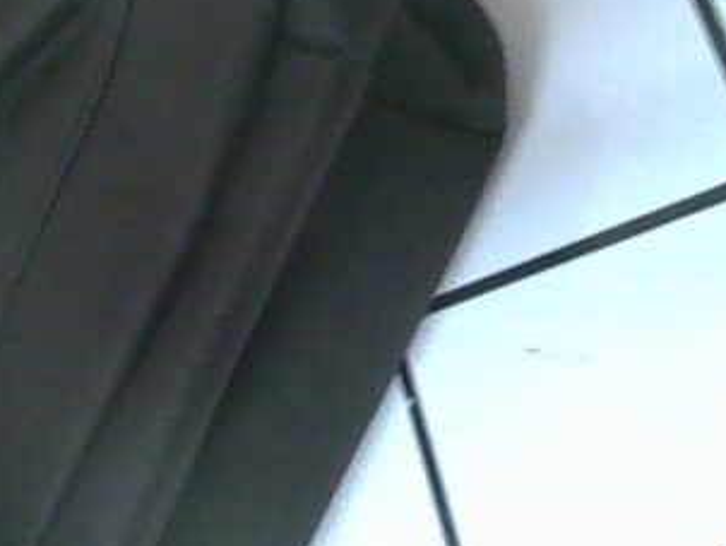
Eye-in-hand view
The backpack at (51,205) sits 20.3 cm from the camera.
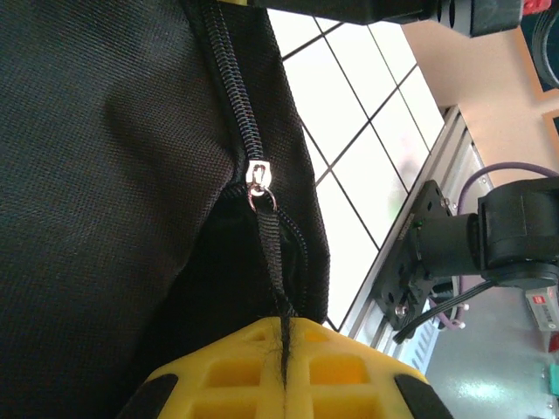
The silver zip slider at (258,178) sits 12.0 cm from the camera.
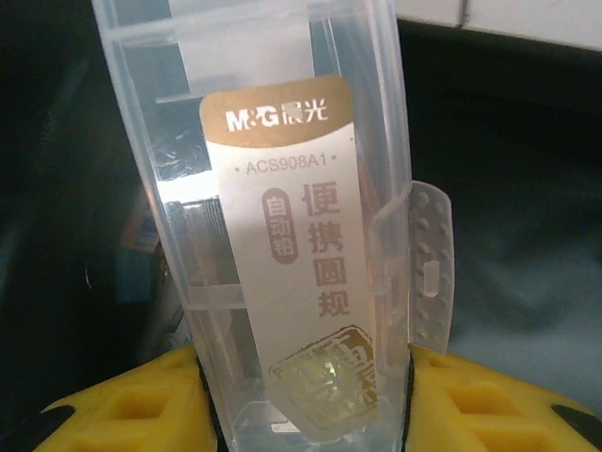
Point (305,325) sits 7.3 cm from the camera.
